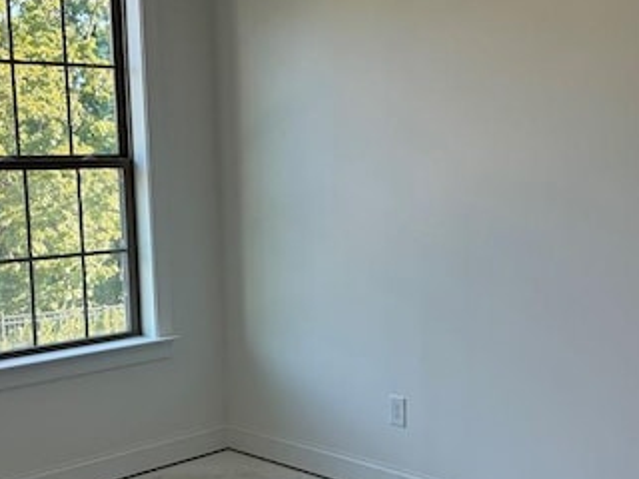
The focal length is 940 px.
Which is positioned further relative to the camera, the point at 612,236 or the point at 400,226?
the point at 400,226

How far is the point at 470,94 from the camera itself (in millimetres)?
3454

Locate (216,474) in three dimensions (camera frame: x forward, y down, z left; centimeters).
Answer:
(416, 105, 46)

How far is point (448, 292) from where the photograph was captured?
358 centimetres

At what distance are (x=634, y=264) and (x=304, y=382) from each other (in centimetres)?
164

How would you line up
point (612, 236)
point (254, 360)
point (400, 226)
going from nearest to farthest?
1. point (612, 236)
2. point (400, 226)
3. point (254, 360)

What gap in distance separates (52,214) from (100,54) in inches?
29.3

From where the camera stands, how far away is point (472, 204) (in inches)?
137

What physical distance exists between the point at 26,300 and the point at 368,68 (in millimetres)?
1685

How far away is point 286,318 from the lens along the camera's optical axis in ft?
13.9

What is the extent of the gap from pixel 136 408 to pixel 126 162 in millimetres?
1104

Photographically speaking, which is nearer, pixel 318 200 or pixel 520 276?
pixel 520 276

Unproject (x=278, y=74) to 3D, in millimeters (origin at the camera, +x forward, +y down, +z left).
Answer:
(4138, -717, 182)

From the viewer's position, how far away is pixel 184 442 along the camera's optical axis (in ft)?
14.3

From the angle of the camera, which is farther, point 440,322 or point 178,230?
point 178,230

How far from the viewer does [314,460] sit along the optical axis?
163 inches

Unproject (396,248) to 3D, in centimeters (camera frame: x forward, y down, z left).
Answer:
(374, 4, -30)

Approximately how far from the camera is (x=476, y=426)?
11.6 ft

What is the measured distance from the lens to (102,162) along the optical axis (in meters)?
4.09

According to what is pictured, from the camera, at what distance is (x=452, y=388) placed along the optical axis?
11.8 feet

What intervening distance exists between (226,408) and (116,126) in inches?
57.1

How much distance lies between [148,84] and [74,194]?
59 centimetres

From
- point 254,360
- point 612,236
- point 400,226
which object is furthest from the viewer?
point 254,360
